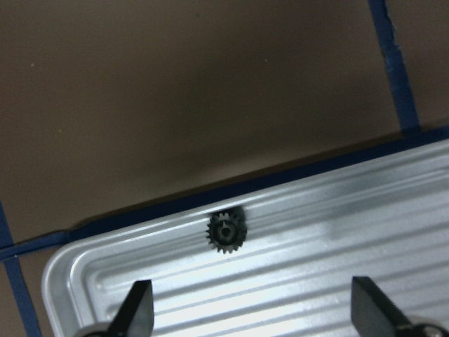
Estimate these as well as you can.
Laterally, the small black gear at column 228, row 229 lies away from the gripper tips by 1.1 centimeters to the left.
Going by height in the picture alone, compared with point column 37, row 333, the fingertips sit higher.
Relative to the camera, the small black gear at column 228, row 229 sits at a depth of 17.5 centimeters.
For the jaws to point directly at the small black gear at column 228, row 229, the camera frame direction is up.
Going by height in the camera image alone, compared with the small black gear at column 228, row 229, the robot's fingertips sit lower.
